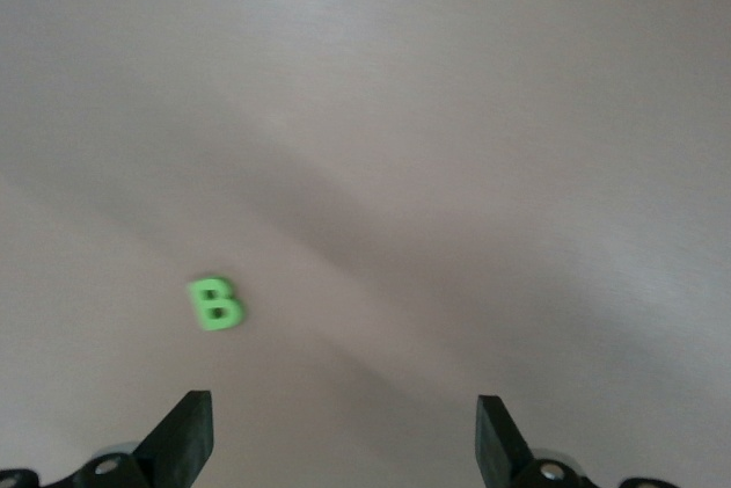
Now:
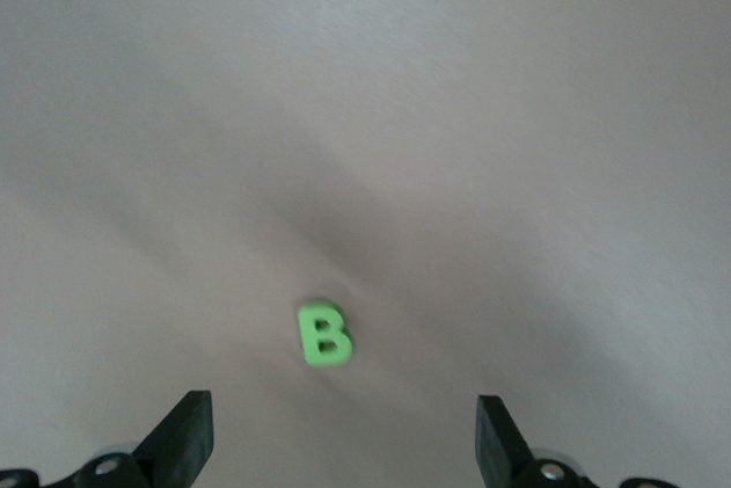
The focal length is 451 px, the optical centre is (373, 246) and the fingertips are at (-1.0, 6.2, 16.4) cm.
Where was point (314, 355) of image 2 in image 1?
[208, 322]
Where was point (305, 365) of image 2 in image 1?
[200, 330]
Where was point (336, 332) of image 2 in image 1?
[224, 299]
